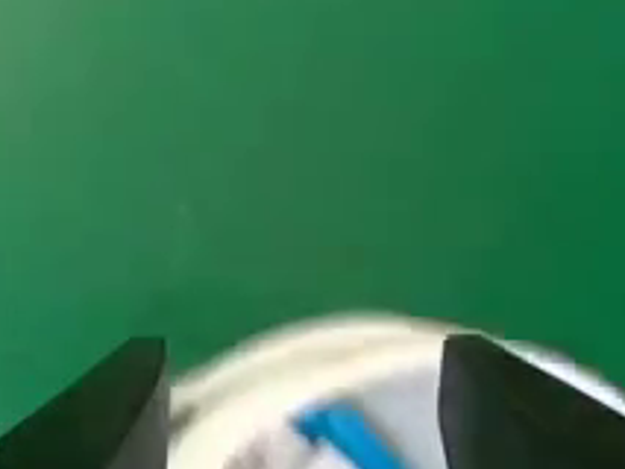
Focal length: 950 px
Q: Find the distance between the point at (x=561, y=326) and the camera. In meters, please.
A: 0.339 meters
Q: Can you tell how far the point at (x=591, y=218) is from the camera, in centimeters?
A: 34.4 centimeters
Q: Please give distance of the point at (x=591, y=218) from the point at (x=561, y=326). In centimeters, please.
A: 4.0 centimeters
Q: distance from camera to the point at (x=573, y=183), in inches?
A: 13.4 inches
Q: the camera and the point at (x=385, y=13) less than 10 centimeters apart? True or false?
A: false
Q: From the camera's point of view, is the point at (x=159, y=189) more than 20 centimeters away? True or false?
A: true
